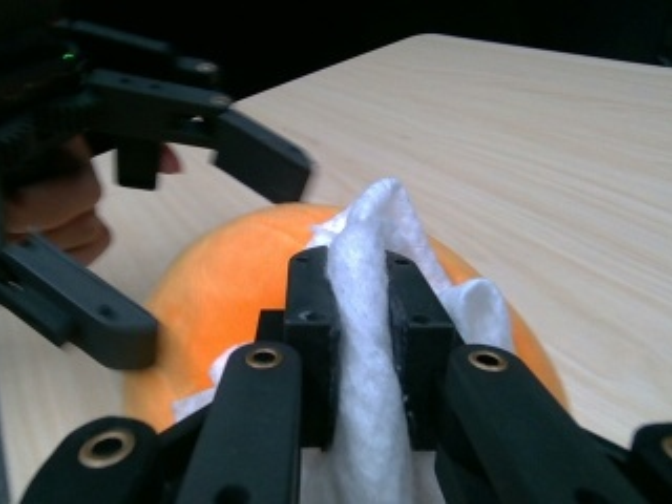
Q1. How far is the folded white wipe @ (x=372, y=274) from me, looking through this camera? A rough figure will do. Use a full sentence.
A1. The distance from the camera to the folded white wipe @ (x=372, y=274) comes out to 91 mm.

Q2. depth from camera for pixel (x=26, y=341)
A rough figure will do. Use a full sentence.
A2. Judging by eye, pixel (x=26, y=341) is 254 mm from the camera.

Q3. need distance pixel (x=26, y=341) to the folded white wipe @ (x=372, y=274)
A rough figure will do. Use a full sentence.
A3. A straight line from pixel (x=26, y=341) to the folded white wipe @ (x=372, y=274) would be 255 mm long.

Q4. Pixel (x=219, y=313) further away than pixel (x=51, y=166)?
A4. No

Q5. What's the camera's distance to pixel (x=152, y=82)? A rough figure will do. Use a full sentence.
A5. Pixel (x=152, y=82) is at a depth of 165 mm.

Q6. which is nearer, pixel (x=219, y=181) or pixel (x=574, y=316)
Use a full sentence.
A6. Of pixel (x=574, y=316) and pixel (x=219, y=181), the one nearer the lens is pixel (x=574, y=316).

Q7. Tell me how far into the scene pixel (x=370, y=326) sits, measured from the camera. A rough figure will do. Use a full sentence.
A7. Measured from the camera, pixel (x=370, y=326) is 85 mm away.

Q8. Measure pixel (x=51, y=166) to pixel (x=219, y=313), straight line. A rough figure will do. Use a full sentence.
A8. The distance from pixel (x=51, y=166) to pixel (x=219, y=313) is 94 mm.

